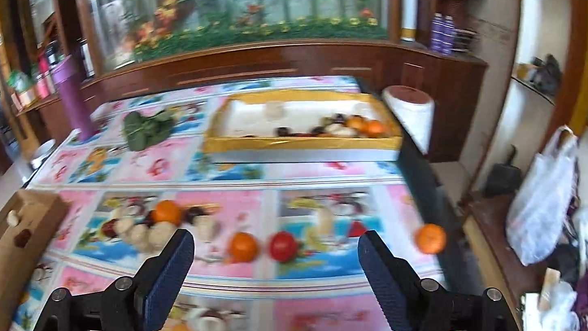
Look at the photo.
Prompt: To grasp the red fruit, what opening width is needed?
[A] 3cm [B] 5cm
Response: [A] 3cm

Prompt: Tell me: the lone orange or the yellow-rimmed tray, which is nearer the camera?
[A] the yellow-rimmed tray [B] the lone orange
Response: [B] the lone orange

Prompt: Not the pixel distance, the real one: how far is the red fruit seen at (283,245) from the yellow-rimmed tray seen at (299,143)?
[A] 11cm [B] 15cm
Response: [B] 15cm

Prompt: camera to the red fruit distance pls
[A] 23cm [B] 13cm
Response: [A] 23cm

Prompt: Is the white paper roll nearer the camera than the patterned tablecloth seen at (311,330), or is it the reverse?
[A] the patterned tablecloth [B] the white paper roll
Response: [A] the patterned tablecloth

